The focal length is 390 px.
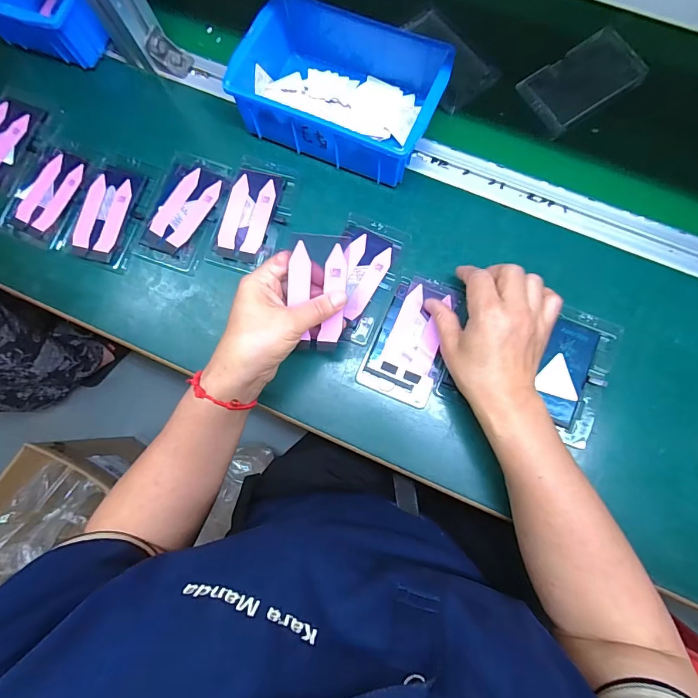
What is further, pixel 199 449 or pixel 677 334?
pixel 677 334

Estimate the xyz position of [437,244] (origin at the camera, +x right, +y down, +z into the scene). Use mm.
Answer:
(93, -109, 406)

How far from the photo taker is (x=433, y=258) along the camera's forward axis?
1.321ft

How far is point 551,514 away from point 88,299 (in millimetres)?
485

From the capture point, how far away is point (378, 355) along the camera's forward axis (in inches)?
15.31

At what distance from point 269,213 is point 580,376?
1.169 feet

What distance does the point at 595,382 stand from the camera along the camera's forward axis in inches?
14.61

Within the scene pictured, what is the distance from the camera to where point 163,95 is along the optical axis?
1.589 feet

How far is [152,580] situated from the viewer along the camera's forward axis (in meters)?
0.21

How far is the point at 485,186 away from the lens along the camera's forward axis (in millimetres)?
427

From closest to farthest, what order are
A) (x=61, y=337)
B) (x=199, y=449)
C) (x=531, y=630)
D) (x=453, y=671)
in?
(x=453, y=671) < (x=531, y=630) < (x=199, y=449) < (x=61, y=337)

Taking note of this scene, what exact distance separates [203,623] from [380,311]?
287mm

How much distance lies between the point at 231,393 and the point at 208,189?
246mm

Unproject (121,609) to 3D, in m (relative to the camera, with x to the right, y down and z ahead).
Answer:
(-0.112, 0.128, 0.192)

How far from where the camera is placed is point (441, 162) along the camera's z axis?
0.43 metres

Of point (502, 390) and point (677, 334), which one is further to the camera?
point (677, 334)

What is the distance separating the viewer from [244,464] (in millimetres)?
816

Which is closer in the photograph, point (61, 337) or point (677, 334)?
point (677, 334)

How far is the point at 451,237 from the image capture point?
0.41 meters

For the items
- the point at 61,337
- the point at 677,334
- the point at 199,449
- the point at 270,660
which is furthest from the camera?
the point at 61,337

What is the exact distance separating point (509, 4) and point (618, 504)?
0.68 m

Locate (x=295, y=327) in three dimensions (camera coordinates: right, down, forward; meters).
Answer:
(-0.042, -0.017, 0.306)

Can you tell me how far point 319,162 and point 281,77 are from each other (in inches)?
4.39
